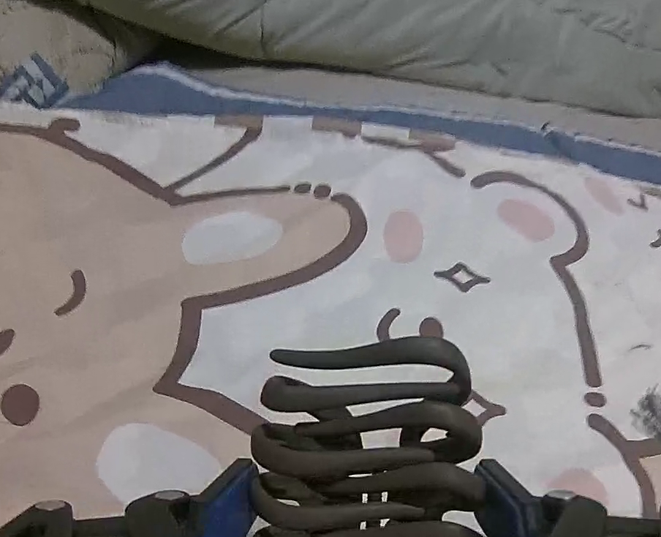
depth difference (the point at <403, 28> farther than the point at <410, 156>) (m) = 0.138
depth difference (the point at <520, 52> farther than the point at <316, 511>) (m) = 0.477
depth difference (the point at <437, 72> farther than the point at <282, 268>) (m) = 0.252
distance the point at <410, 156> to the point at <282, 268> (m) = 0.158
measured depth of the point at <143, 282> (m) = 0.331
